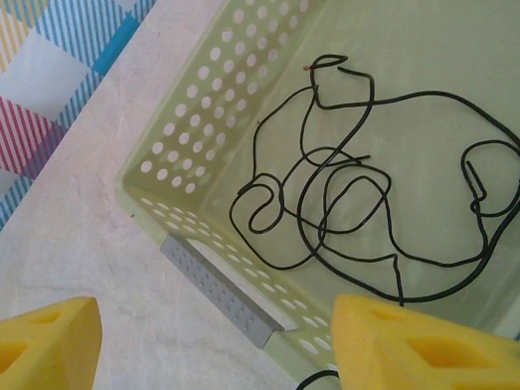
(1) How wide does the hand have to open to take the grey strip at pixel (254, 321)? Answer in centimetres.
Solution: 1.3 cm
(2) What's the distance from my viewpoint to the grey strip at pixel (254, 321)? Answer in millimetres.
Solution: 173 mm
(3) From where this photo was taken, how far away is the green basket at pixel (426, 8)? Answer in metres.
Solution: 0.259 m
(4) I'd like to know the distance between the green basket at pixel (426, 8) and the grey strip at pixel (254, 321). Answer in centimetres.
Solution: 23.2 cm
